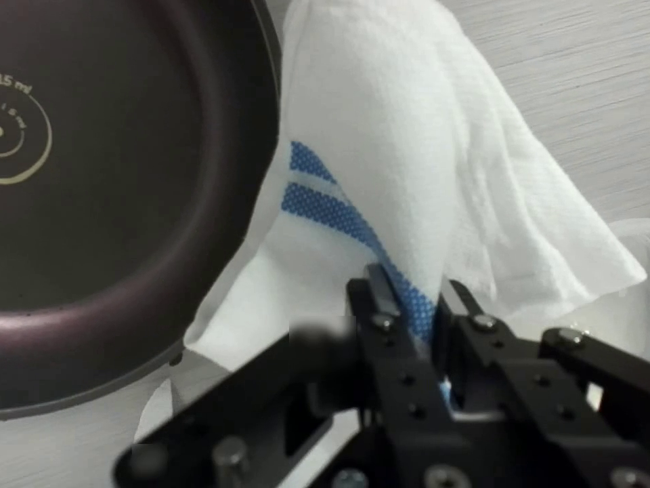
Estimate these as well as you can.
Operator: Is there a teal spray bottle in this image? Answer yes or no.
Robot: no
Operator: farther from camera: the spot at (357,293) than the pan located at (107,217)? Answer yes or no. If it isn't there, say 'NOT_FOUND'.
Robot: no
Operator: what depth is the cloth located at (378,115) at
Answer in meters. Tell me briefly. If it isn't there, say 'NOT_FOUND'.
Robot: 0.155 m or so.
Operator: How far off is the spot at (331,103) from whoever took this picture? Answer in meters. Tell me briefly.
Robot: 0.162 m.
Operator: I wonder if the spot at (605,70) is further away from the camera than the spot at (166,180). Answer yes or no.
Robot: yes
